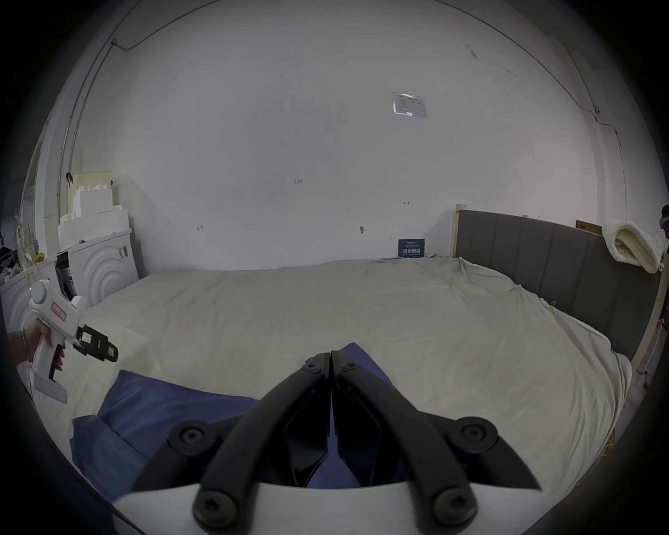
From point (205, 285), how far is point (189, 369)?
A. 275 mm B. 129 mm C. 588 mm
C
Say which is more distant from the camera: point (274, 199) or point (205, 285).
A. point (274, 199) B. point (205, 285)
A
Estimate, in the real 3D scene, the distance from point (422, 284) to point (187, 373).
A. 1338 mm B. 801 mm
B
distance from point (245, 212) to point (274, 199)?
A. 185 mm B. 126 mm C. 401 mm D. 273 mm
A
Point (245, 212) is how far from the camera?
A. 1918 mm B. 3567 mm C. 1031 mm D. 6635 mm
C
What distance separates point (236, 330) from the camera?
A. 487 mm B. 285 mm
A
